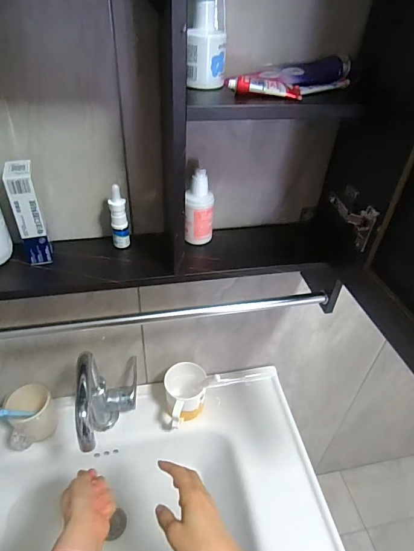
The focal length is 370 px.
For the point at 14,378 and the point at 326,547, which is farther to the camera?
the point at 14,378

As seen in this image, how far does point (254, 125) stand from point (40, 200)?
31.6 centimetres

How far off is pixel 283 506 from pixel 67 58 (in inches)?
30.65

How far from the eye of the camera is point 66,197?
52.8cm

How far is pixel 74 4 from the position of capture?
0.394 meters

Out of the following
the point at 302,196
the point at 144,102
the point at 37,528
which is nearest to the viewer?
the point at 144,102

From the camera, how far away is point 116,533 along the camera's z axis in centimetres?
72.5

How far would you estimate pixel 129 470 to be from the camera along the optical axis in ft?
2.523

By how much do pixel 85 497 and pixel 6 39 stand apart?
56.6 cm

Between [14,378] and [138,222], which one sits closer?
[138,222]

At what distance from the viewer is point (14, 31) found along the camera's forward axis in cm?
39.6

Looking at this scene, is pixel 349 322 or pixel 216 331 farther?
pixel 349 322

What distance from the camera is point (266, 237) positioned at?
0.653 m

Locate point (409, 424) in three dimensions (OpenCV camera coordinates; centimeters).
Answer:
(76.9, 56.5, 140.9)

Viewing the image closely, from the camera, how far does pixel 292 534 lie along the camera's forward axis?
645 mm

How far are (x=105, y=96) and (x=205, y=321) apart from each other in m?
0.447

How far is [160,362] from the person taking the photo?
80.9cm

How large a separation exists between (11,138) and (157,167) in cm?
18.5

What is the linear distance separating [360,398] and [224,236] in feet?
2.675

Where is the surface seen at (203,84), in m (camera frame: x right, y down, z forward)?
(-0.004, -0.218, 0.424)

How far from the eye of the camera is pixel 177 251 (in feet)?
1.600

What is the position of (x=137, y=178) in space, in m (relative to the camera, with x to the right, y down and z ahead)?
(-0.098, -0.138, 0.528)

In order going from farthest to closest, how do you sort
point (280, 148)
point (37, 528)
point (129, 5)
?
point (37, 528) > point (280, 148) > point (129, 5)
